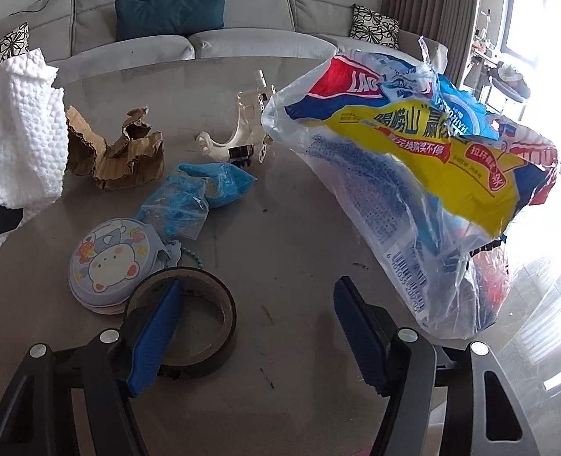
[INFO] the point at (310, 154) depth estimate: 16.2 cm.
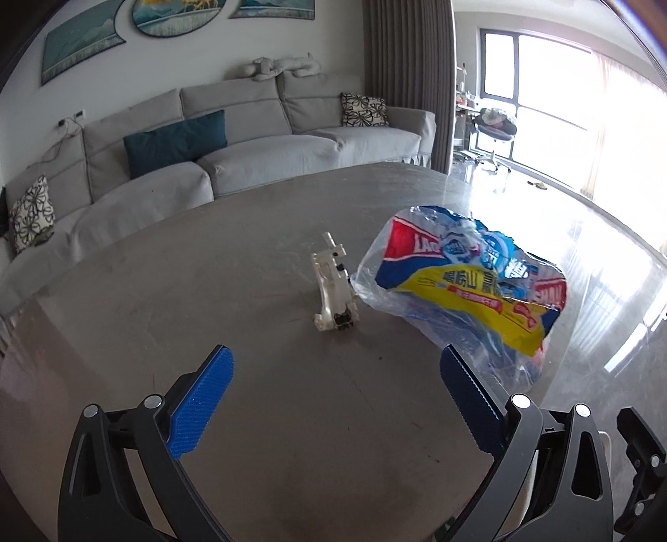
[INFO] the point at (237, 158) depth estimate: 107.4 cm.
